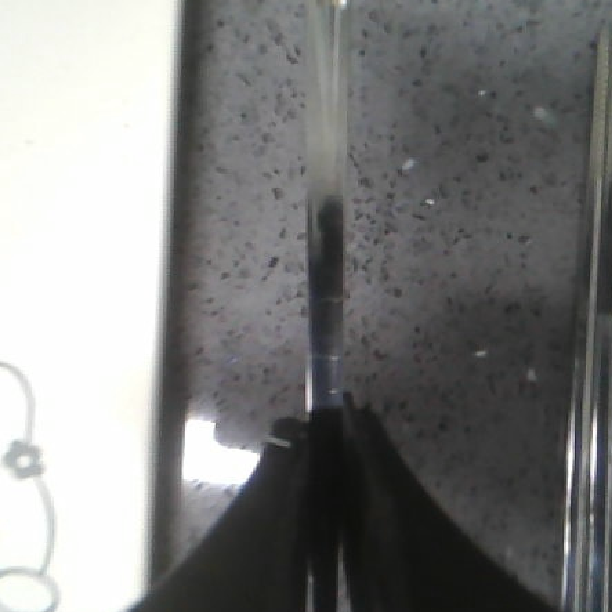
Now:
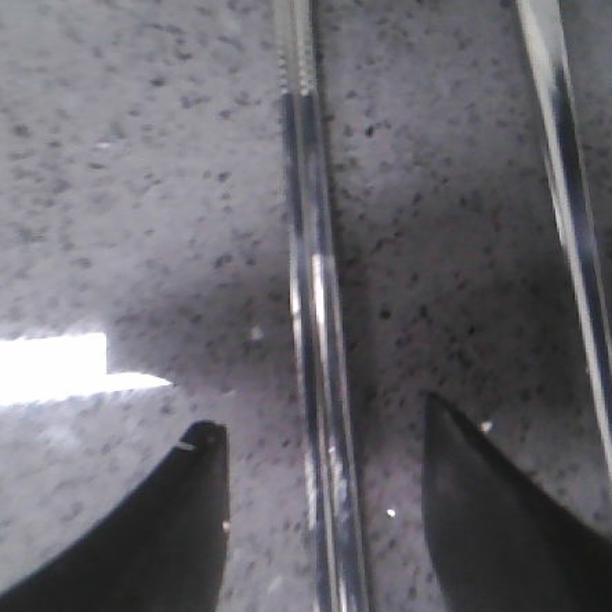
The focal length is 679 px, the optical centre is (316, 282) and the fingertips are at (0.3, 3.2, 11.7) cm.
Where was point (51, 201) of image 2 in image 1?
[378, 239]
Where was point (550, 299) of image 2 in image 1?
out of view
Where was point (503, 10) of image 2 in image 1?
out of view
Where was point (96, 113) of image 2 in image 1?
[427, 175]
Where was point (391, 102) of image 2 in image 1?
out of view
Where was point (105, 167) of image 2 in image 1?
[426, 219]
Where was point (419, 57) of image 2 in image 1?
out of view
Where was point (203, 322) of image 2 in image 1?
[487, 357]
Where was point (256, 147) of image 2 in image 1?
[556, 218]
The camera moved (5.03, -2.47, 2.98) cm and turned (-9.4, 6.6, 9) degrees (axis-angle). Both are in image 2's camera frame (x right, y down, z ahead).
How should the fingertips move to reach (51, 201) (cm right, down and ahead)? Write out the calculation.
In image 1: (378, 239)
Lens distortion: small
Corrected for the turn = (378, 239) rotated by (9.4, -6.6, -9) degrees = (284, 122)
Shift in x = 284 − 51 = 233 px
Pixels from centre = 284 − 316 = -32 px
Depth = (focal length × move right − pixels from centre × move ahead) ÷ shift = (679 × 5.03 − (-32) × 2.98) ÷ 233 = (3415.37 − (-95.36)) ÷ 233 = 3510.73 ÷ 233 = 15.1 cm
Right of the camera = (x − centre x) × depth ÷ focal length = (51 − 316) × 15.1 ÷ 679 = -5.9 cm
Down from the camera = (y − centre y) × depth ÷ focal length = (201 − 282) × 15.1 ÷ 679 = -1.8 cm
From the fingertips = (right, down, depth) − fingertips = (-5.9, -1.8, 15.1) − (0.3, 3.2, 11.7) = (-6.2, -5.0, 3.4) cm
Would closing now pinch that exact spot? no
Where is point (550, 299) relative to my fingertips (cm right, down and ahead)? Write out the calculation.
In image 1: out of view, so can't triangulate
Depth by eye ≈ 15.8 cm
Right of the camera = (x − centre x) × depth ÷ focal length = (550 − 316) × 15.8 ÷ 679 = 5.4 cm
Down from the camera = (y − centre y) × depth ÷ focal length = (299 − 282) × 15.8 ÷ 679 = 0.4 cm
From the fingertips = (right, down, depth) − fingertips = (5.4, 0.4, 15.8) − (0.3, 3.2, 11.7) = (5.1, -2.8, 4.1) cm
Would closing now pinch that exact spot? no
